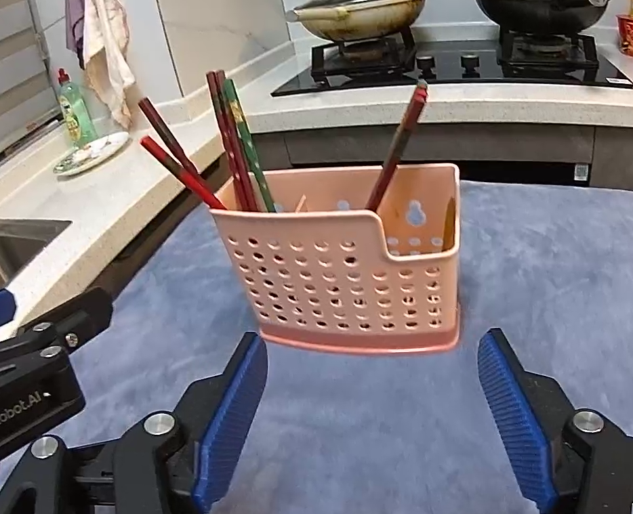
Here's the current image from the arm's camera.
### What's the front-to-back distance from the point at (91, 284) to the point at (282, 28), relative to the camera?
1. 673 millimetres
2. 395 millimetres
1.

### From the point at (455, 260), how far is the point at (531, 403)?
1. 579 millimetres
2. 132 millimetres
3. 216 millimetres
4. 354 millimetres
3.

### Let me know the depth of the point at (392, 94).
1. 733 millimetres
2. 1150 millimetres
1.

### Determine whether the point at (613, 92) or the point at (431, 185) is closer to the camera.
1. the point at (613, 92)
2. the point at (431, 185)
2.

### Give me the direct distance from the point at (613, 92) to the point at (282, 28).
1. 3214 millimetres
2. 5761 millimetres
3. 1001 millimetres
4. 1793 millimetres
3.

